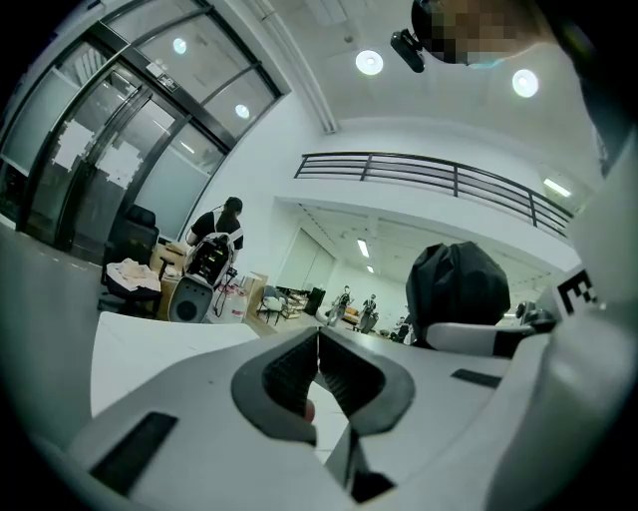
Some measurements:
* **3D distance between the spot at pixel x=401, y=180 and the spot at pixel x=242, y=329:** 2.85 metres
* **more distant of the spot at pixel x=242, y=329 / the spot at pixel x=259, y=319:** The spot at pixel x=259, y=319
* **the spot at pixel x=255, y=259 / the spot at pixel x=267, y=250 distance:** 0.37 metres
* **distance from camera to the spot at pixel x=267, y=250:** 3.36 metres
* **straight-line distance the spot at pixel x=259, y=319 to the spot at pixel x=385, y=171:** 3.91 metres
